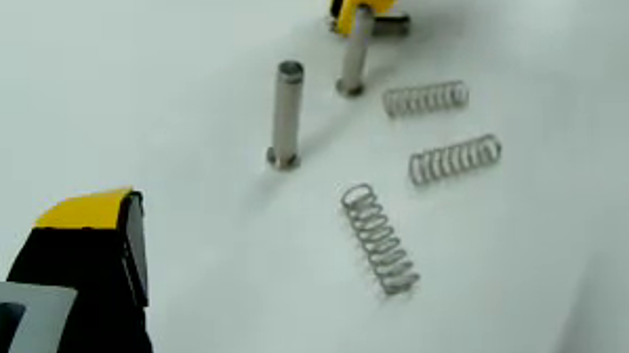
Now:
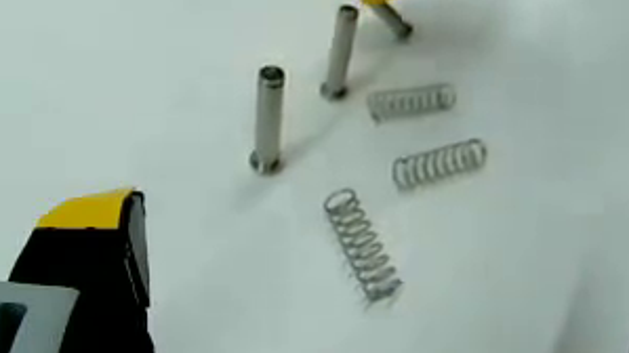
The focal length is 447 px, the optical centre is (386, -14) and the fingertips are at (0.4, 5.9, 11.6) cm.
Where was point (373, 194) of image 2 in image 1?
[389, 189]
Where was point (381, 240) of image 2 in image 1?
[398, 235]
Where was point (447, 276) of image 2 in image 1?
[460, 271]
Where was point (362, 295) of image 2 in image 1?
[379, 290]
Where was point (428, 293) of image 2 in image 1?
[442, 288]
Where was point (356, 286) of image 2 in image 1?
[373, 281]
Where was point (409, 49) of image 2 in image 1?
[422, 46]
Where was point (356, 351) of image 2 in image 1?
[369, 348]
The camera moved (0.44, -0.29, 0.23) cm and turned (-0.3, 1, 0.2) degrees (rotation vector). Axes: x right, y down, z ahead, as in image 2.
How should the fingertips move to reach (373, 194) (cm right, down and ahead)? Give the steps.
Match in image 1: (389, 189)
Lens distortion: too large to triangulate
Depth by eye ≈ 20.4 cm
Right of the camera ≈ -0.6 cm
Down from the camera ≈ 10.3 cm
Offset = (right, down, depth) - fingertips = (-0.6, 10.3, 20.4) - (0.4, 5.9, 11.6) = (-1.0, 4.4, 8.8) cm
Between the fingers? no
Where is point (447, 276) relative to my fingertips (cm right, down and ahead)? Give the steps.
Match in image 1: (460, 271)
Lens distortion: too large to triangulate
Depth by eye ≈ 16.8 cm
Right of the camera ≈ 2.7 cm
Down from the camera ≈ 12.9 cm
Offset = (right, down, depth) - fingertips = (2.7, 12.9, 16.8) - (0.4, 5.9, 11.6) = (2.3, 7.0, 5.2) cm
Between the fingers? no
